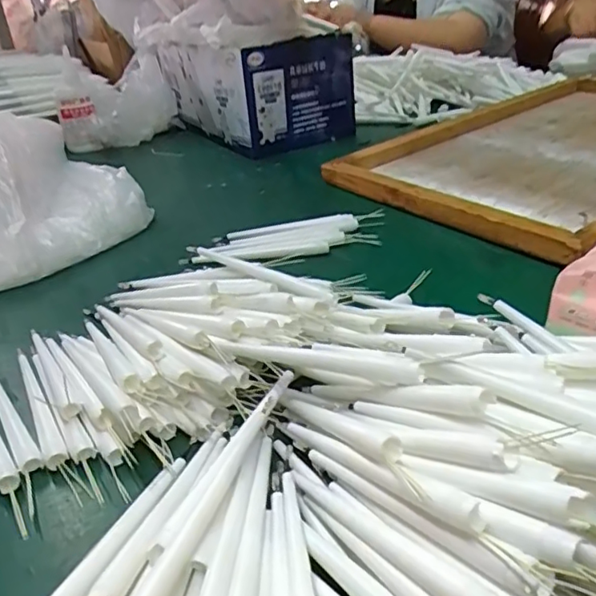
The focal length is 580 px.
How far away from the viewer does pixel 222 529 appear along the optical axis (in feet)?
0.752

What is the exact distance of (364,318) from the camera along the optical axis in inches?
12.91

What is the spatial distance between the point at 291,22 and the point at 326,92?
97mm

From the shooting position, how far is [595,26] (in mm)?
1166

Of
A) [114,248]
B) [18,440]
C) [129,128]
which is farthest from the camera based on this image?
[129,128]

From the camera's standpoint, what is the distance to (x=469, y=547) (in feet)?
0.617

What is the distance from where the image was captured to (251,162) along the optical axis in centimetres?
69.7

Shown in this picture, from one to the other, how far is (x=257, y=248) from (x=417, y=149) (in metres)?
0.288

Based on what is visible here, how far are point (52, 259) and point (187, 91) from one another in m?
0.441

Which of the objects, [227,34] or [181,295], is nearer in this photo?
[181,295]

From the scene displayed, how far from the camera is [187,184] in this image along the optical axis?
0.679m

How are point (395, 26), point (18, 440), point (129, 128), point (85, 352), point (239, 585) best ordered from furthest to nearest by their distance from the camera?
point (395, 26) > point (129, 128) > point (85, 352) > point (18, 440) > point (239, 585)

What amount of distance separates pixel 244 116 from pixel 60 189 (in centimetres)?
27.0

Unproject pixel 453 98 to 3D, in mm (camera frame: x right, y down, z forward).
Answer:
(238, -306, 884)

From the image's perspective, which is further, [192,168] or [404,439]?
[192,168]

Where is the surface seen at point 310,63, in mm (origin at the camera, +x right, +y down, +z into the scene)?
(15, -290, 716)

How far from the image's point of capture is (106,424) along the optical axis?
0.968ft

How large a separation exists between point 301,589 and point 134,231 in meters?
0.406

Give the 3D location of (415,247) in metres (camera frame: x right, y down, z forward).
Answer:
(0.097, -0.041, 0.476)

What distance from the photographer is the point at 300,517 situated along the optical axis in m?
0.239

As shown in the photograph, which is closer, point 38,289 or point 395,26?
point 38,289

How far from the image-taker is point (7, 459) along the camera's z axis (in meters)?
0.288

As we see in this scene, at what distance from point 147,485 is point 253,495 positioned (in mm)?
56
